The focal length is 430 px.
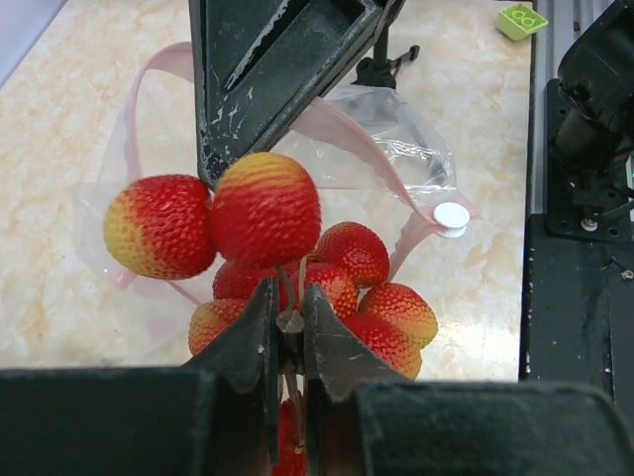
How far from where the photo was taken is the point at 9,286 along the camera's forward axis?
17.15 inches

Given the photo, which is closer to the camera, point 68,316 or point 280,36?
point 280,36

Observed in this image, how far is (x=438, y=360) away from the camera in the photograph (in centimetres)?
37.0

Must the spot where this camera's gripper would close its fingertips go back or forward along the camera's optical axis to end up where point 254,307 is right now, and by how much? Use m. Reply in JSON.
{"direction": "back", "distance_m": 0.036}

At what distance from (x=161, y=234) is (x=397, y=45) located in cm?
50.9

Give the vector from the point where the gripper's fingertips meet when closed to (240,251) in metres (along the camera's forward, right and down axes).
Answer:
(-0.012, -0.016, -0.015)

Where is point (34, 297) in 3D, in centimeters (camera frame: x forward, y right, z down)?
(42.7, -29.6, 6.2)

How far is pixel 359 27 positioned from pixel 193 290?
1.109 feet

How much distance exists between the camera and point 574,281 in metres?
0.389

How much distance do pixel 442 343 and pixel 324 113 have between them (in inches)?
10.84

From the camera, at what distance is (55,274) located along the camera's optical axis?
438 mm

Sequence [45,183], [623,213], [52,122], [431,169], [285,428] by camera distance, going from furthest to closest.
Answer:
1. [52,122]
2. [45,183]
3. [431,169]
4. [623,213]
5. [285,428]

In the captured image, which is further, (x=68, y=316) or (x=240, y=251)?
(x=68, y=316)

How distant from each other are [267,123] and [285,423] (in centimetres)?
9.7

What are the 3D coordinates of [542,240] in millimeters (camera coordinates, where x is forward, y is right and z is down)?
(411, 210, 2)

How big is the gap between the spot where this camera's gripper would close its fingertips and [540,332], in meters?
0.305

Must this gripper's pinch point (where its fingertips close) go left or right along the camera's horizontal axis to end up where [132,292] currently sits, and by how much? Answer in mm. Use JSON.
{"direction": "left", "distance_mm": 178}

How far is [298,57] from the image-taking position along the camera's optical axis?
142 millimetres

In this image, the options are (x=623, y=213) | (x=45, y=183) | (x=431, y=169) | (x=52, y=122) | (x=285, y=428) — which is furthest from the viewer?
(x=52, y=122)

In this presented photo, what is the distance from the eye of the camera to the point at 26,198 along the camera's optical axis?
1.606 ft

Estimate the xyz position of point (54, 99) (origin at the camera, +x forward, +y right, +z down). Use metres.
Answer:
(0.568, -0.363, -0.192)

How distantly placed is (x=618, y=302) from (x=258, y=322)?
0.385 meters

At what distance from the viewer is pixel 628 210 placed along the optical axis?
1.300 ft

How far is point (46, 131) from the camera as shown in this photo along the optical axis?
1.771ft

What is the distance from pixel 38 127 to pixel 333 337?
2.002ft

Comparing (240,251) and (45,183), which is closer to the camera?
(240,251)

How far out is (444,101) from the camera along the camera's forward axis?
503 mm
